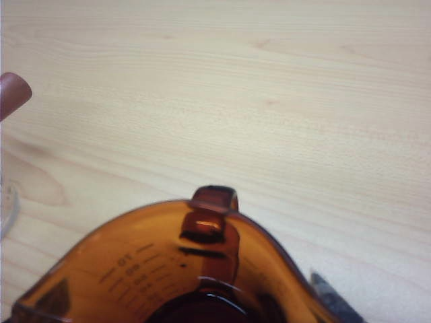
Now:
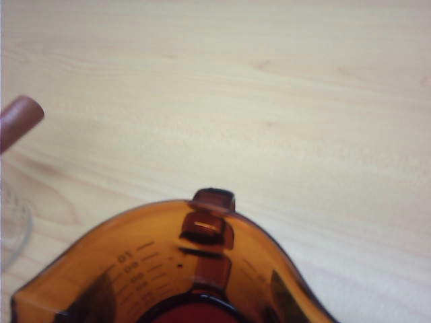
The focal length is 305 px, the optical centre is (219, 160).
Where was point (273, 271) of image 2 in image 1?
on the gripper
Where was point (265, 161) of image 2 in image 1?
[266, 140]
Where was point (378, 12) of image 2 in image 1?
out of view
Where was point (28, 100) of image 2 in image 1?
[14, 77]
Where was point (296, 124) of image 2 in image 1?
[298, 102]
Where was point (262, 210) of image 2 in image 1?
[263, 189]
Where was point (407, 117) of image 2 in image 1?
[415, 93]
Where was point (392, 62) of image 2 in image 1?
[397, 40]
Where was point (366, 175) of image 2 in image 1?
[372, 152]
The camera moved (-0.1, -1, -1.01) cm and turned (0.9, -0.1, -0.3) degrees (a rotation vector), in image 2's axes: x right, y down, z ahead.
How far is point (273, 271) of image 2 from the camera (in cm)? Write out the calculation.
Same point in image 1: it moves with the camera, so can't triangulate
Depth: about 7.6 cm
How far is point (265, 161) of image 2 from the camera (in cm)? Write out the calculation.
Same point in image 1: (266, 140)
Lens distortion: small
Without the rotation = (266, 140) rotated by (-0.9, 0.1, 0.3) degrees = (267, 145)
Shift in y = 145 - 161 = -16 px
Pixels from centre = 145 - 160 = -15 px
Depth = (focal length * move down - pixels from centre * move ahead) / shift = (305 * (-1) - (-15) * (-1.01)) / (-16) = (-305 - 15.15) / (-16) = -320.15 / (-16) = 20.0 cm
